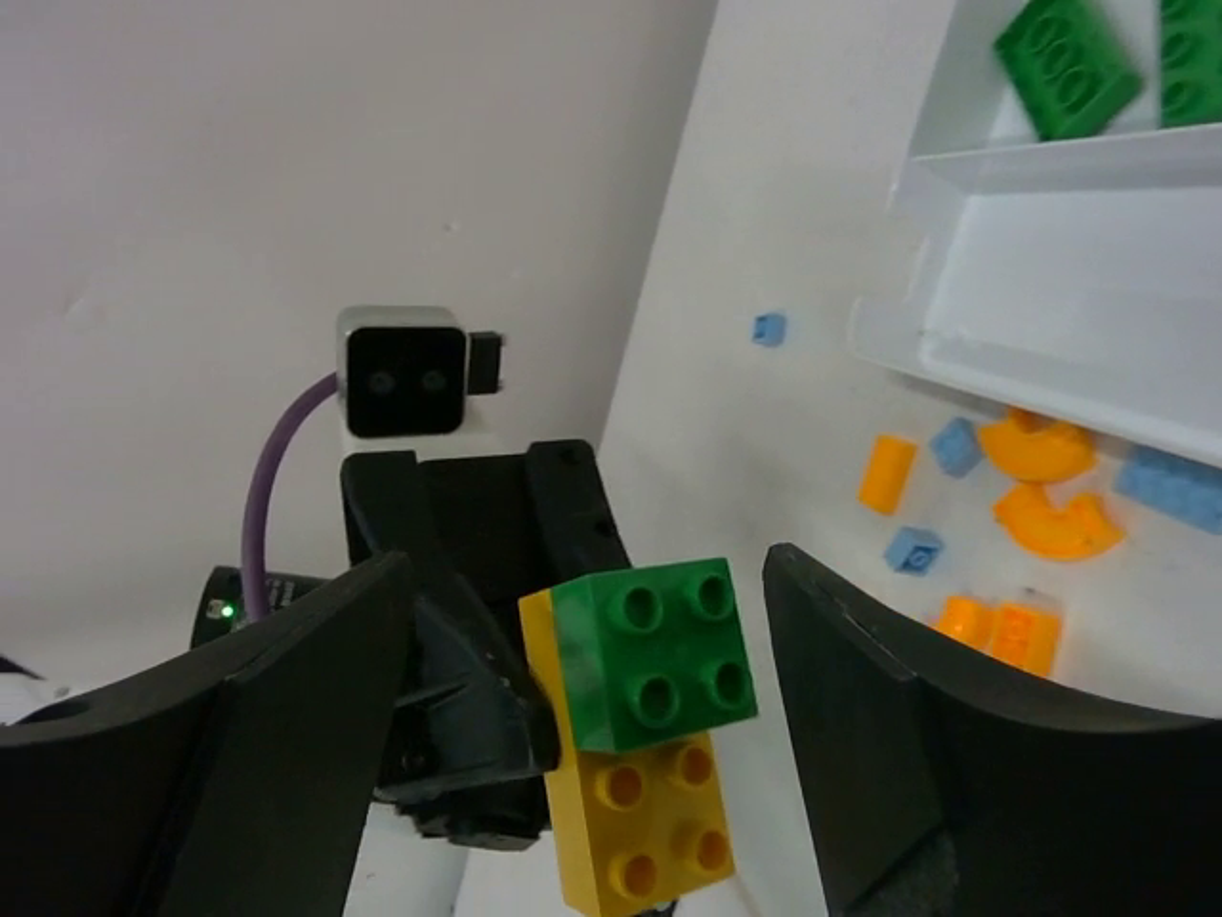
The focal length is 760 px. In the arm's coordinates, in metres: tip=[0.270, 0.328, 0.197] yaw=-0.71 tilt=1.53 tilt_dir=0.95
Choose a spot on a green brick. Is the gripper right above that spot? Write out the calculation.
Green brick: pixel (659, 648)
Where the gripper would land: (1175, 669)
Gap right in the image ≈ 0.005 m (measured parallel to the ground, though from here the point appears left of the landing spot)
Gap up in the image ≈ -0.018 m (measured parallel to the ground, though from here the point appears above the landing spot)
Image right, in the arm's axes = (cos(yaw), sin(yaw)) = (cos(-0.71), sin(-0.71)) = (0.758, -0.652)
Image up, in the arm's axes = (-sin(yaw), cos(yaw)) = (0.652, 0.758)
Move = gap right × image right + gap up × image up = 0.005 × (0.758, -0.652) + (-0.018) × (0.652, 0.758) = (-0.008, -0.017) m
Goal = tip + move = (0.270, 0.328) + (-0.008, -0.017) = (0.262, 0.311) m
Length of the move = √((-0.008)² + (-0.017)²) = 0.019 m
Lined up (within 0.02 m)? 0.019 < 0.02, so yes
